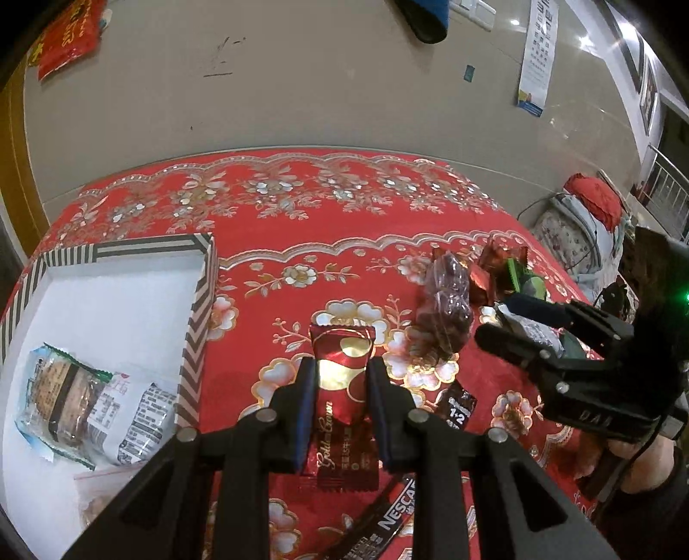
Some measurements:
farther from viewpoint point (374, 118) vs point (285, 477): point (374, 118)
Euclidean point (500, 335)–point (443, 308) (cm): 4.8
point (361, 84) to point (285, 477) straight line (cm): 60.1
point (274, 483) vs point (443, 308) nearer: point (274, 483)
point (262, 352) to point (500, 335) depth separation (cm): 3.1
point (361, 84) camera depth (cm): 40.4
